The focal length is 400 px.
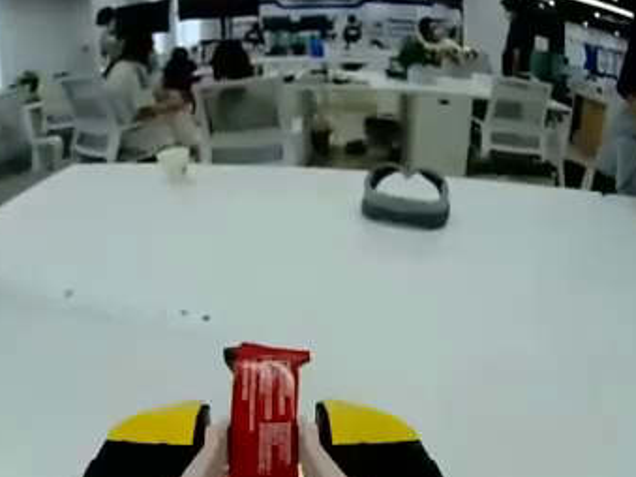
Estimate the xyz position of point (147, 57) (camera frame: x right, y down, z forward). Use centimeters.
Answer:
(-95.8, -104.6, 196.8)

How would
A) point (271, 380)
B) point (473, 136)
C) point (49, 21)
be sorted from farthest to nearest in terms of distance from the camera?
point (49, 21), point (473, 136), point (271, 380)

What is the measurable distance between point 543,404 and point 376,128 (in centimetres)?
332.3

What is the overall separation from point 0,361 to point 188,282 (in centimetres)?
29.4

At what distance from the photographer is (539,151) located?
2403 millimetres

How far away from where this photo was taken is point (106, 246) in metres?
0.634

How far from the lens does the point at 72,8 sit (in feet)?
15.157

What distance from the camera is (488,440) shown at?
329mm

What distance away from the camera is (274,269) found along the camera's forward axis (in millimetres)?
594

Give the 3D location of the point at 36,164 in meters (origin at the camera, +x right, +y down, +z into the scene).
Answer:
(-1.613, -0.421, 1.857)

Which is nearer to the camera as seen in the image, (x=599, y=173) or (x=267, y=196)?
(x=267, y=196)

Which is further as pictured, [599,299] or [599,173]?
[599,173]

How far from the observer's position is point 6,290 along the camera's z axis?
1.636 ft

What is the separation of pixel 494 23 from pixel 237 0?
142.00 inches

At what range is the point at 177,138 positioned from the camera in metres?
2.421

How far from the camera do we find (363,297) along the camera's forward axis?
53.7cm

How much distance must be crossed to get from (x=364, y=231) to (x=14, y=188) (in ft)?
6.312

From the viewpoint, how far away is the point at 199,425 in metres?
0.087

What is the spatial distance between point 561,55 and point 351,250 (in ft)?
11.706

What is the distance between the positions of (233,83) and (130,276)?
1442mm

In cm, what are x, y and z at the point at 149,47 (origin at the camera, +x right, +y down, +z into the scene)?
(-96.1, -111.8, 198.5)

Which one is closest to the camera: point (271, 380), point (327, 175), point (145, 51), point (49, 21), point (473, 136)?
point (271, 380)

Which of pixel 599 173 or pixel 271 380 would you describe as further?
pixel 599 173
